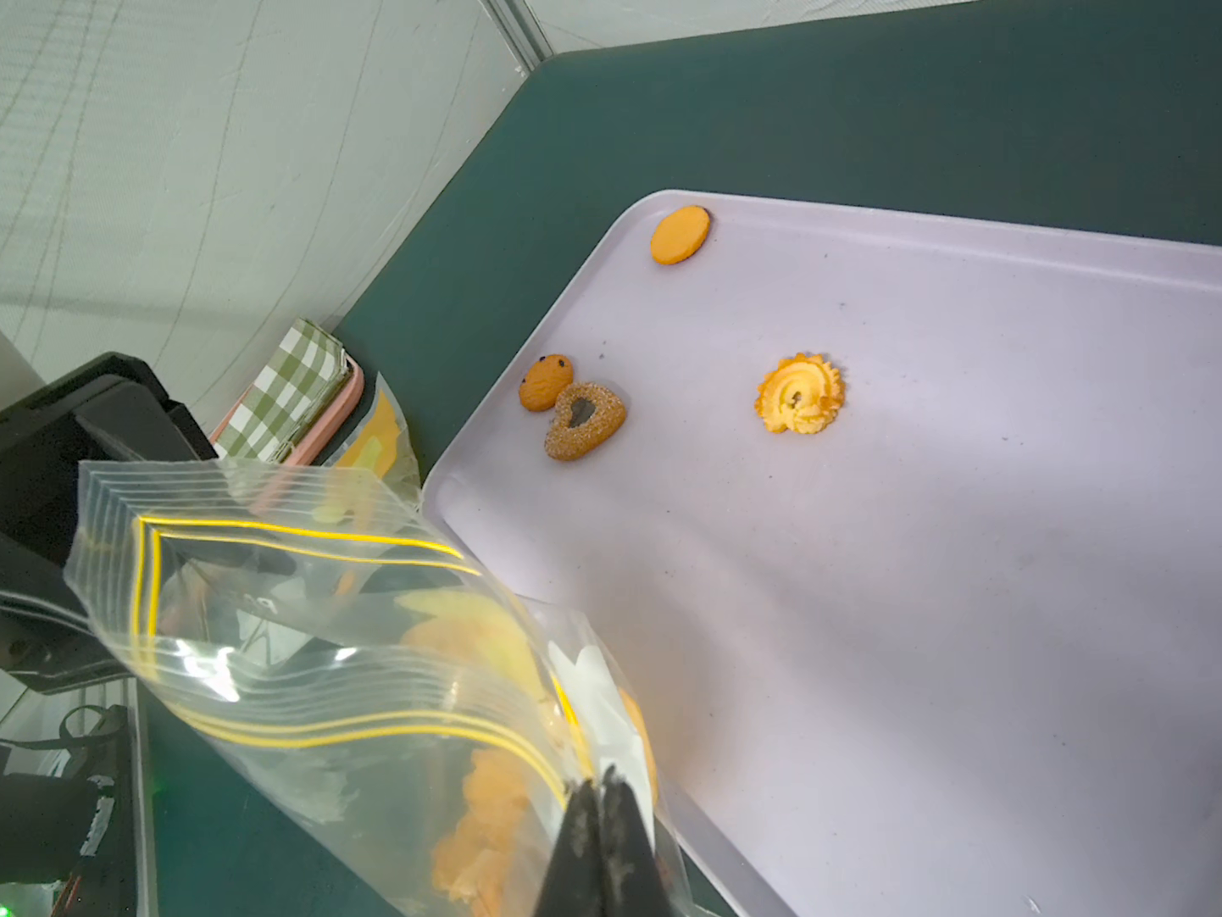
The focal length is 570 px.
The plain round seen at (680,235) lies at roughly 379 mm from the camera.
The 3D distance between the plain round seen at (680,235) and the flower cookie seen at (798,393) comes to 160 mm.
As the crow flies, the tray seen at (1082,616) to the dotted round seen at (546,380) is 294 mm.
